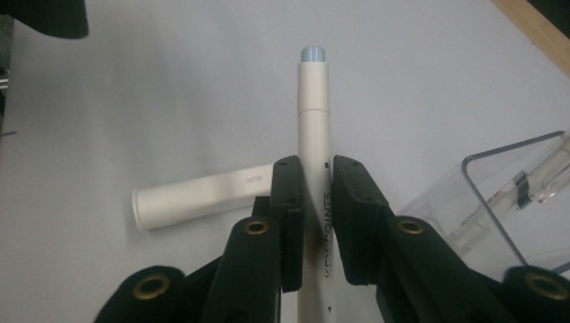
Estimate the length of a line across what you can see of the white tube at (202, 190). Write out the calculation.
True size ≈ 2.1 cm
Edges: (200, 177), (207, 213)
Size in the image = √((207 - 200)² + (213 - 177)²) = 37 px
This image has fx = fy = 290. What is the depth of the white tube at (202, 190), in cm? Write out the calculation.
Distance from the camera = focal length × true size / size in the image = 290 × 2.1 / 37 = 16.5 cm
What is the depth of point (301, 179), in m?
0.088
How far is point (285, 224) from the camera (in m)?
0.072
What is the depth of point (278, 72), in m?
0.255
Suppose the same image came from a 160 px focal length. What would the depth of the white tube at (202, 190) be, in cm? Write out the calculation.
Distance from the camera = focal length × true size / size in the image = 160 × 2.1 / 37 = 9.1 cm
